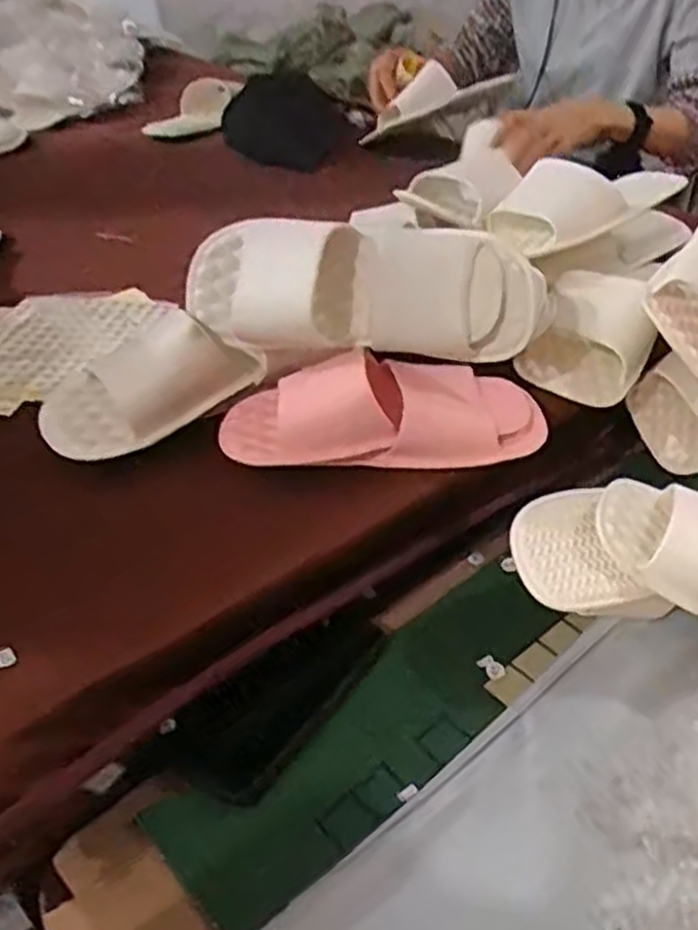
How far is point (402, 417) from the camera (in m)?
0.57
